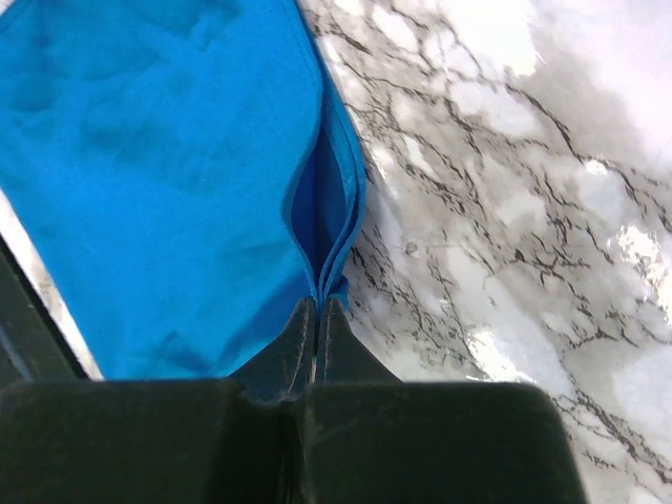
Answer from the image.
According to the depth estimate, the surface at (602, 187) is 14 centimeters from the camera.
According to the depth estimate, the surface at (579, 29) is 13 centimeters from the camera.
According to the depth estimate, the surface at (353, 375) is 8 centimeters from the camera.
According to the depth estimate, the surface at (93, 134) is 23 centimeters from the camera.
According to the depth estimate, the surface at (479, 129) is 15 centimeters from the camera.
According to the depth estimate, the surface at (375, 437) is 3 centimeters from the camera.
